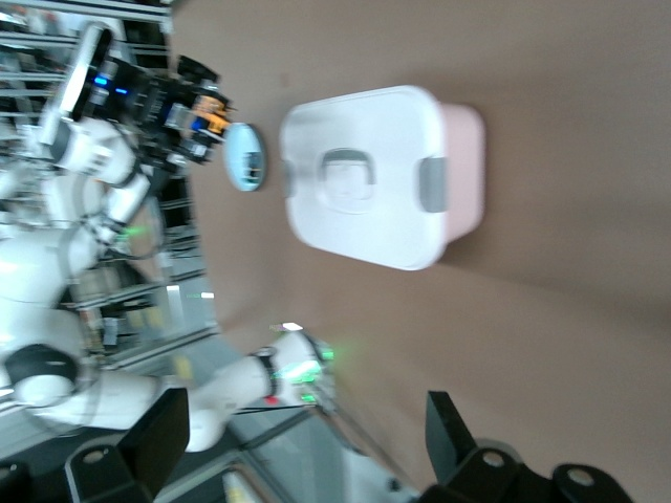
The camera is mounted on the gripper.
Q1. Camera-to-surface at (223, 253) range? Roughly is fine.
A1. 140 centimeters

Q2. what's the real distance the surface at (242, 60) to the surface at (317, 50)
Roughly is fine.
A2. 31 centimeters

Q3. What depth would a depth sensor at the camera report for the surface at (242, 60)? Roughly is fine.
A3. 103 centimeters

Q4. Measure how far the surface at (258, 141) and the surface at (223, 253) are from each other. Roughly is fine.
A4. 50 centimeters

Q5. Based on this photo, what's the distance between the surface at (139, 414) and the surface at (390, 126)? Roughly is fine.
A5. 73 centimeters

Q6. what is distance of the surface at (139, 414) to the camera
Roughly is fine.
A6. 81 centimeters

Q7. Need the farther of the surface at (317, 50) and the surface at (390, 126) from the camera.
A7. The surface at (317, 50)

